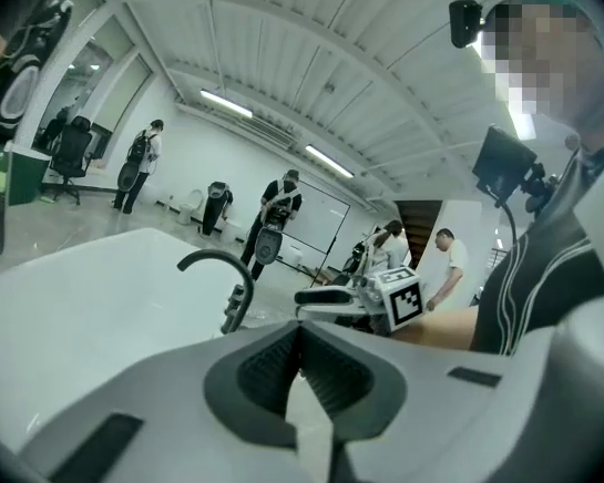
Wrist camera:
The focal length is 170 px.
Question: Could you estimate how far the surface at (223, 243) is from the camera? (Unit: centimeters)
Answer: about 321.0 centimeters

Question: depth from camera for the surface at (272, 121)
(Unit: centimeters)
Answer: about 300.1 centimeters

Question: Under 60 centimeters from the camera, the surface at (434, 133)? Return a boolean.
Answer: false

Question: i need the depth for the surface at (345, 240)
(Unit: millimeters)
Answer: about 4657 millimeters

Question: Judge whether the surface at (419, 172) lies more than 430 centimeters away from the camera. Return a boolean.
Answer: false

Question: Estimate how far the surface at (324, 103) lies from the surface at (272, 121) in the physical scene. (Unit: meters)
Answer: about 1.472 meters

